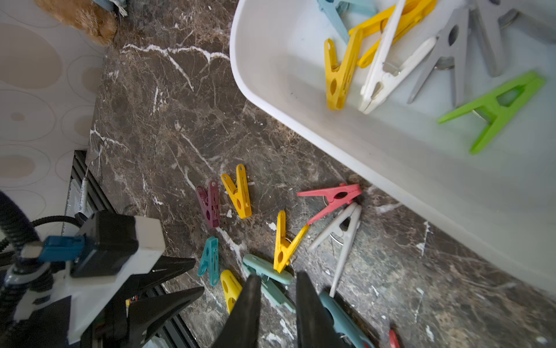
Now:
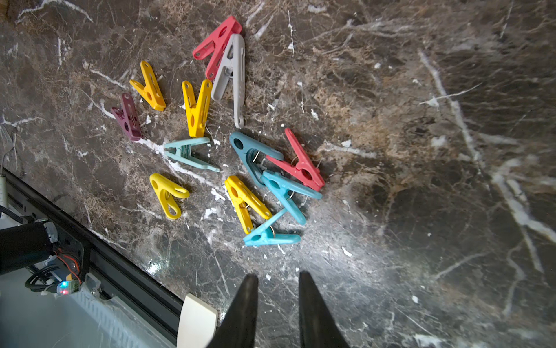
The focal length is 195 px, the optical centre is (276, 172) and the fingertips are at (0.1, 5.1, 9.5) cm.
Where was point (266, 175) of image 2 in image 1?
out of view
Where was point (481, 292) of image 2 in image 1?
out of view
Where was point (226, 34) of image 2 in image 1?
[345, 200]
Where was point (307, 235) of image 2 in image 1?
out of view
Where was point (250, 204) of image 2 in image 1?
out of view
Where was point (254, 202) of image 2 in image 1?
out of view
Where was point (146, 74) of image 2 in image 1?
[240, 180]
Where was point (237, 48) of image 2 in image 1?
[355, 222]
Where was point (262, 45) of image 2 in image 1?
[382, 222]
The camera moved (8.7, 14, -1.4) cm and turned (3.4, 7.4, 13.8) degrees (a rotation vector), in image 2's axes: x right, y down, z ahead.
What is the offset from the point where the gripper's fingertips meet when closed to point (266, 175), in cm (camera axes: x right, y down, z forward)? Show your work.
Same point in image 1: out of view, so can't triangulate
Depth by eye ≈ 17.7 cm
Right of the camera = (x - centre x) * depth / focal length = (266 - 276) * 17.7 / 195 = -0.9 cm
Down from the camera = (y - centre y) * depth / focal length = (175 - 172) * 17.7 / 195 = 0.3 cm
Offset = (right, down, depth) - fingertips = (-0.9, 0.3, 17.7) - (0.1, 5.1, 9.5) = (-1.0, -4.8, 8.2) cm
Is that point where the fingertips would close? no
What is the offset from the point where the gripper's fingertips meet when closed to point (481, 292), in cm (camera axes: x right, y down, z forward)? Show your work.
Same point in image 1: out of view, so can't triangulate
Depth by eye ≈ 13.6 cm
Right of the camera ≈ 14.3 cm
Down from the camera ≈ 7.8 cm
Offset = (right, down, depth) - fingertips = (14.3, 7.8, 13.6) - (0.1, 5.1, 9.5) = (14.2, 2.7, 4.1) cm
Is that point where the fingertips would close? no
